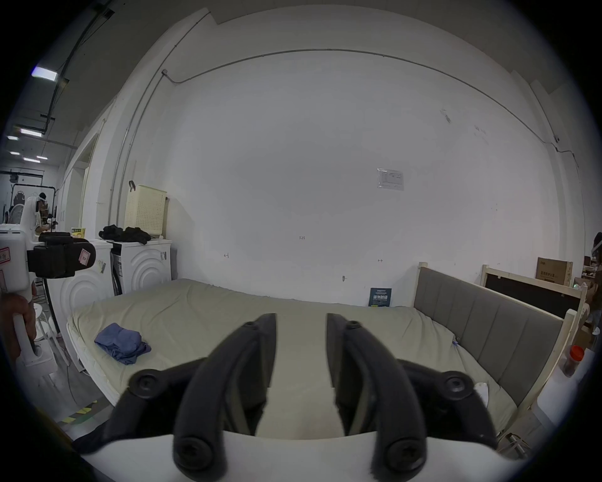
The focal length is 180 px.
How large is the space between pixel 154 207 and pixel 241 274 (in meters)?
1.124

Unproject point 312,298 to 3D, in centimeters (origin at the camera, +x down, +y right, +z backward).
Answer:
(44.9, 8.8, -135.3)

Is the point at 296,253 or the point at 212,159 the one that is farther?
the point at 212,159

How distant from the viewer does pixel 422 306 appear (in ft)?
3.206

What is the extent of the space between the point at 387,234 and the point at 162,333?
1533 mm

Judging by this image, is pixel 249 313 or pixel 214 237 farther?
pixel 214 237

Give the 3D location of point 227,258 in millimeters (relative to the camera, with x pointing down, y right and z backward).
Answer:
(153, -640, -1457)

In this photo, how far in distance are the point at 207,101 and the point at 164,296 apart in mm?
2099

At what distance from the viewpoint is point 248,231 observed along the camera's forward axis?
4.665ft

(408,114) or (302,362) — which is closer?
(302,362)

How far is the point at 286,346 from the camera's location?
2.236 ft

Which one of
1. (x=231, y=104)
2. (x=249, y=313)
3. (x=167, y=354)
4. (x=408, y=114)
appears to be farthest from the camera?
(x=231, y=104)

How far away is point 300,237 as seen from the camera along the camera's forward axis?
1361mm

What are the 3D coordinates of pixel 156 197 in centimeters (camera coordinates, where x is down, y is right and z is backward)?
(-43.0, -143.3, -135.5)

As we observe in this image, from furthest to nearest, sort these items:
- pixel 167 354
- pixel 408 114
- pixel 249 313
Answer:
pixel 408 114 → pixel 249 313 → pixel 167 354

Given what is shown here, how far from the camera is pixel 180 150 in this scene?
5.039 feet

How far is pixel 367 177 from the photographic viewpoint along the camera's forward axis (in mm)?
1274

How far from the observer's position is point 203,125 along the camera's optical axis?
1489 millimetres

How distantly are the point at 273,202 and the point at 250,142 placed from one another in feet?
2.063

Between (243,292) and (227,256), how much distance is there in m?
0.350

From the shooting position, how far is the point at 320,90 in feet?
4.257

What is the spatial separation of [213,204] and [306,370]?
1.480 m

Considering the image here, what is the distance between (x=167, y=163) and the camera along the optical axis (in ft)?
5.149
